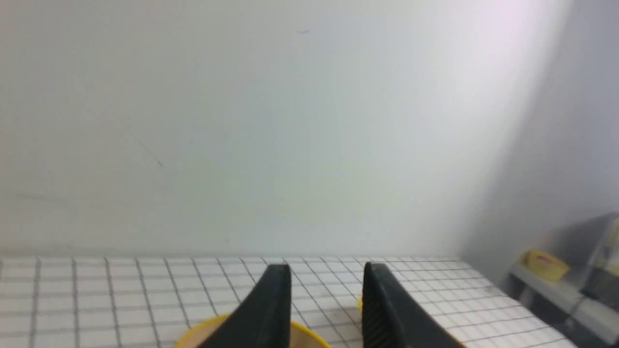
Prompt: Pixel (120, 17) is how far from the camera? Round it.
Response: 19 in.

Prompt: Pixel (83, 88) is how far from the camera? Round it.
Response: 20 in.

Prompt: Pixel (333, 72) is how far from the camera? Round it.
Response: 25 in.

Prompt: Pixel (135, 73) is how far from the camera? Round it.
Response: 20 in.

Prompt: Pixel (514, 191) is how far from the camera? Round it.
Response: 37 in.

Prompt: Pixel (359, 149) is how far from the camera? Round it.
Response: 28 in.

